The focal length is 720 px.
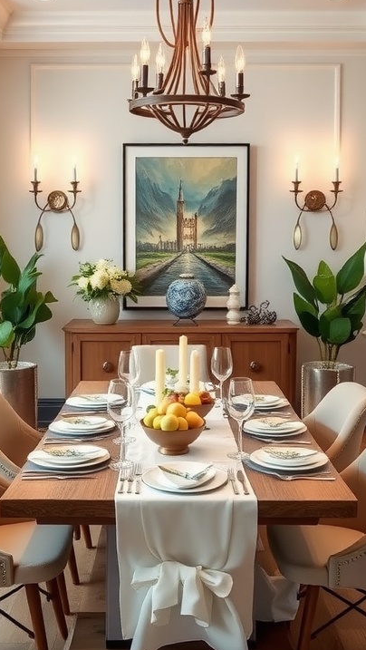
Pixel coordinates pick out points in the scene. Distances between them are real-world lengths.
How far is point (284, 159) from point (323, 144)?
30 centimetres

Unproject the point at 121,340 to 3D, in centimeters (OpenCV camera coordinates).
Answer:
(-40, 10, 474)

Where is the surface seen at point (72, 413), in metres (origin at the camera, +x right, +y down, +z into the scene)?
(-0.45, 0.36, 2.97)

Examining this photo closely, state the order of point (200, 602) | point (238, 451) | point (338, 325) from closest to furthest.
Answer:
1. point (200, 602)
2. point (238, 451)
3. point (338, 325)

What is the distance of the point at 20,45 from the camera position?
4.84 metres

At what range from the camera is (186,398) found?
244cm

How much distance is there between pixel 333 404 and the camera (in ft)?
10.2

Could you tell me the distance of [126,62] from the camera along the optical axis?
5050mm

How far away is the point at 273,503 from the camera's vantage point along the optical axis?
1992mm

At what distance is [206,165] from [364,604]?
3.18 m

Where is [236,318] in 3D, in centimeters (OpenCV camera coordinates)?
(37, -4, 495)

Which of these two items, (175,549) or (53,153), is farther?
(53,153)

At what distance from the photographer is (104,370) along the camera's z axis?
4746 millimetres

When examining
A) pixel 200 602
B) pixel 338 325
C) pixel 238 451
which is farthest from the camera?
pixel 338 325

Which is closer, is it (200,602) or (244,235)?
(200,602)

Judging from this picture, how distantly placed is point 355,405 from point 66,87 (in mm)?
3339

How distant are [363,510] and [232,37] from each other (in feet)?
10.9

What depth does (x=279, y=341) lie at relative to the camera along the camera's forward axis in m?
4.77

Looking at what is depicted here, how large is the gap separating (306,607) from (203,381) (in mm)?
1622

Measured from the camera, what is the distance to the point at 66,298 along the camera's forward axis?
5.24 metres

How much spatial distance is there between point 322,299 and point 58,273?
6.19 ft

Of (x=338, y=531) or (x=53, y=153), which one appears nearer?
(x=338, y=531)

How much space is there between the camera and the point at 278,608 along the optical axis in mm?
2537
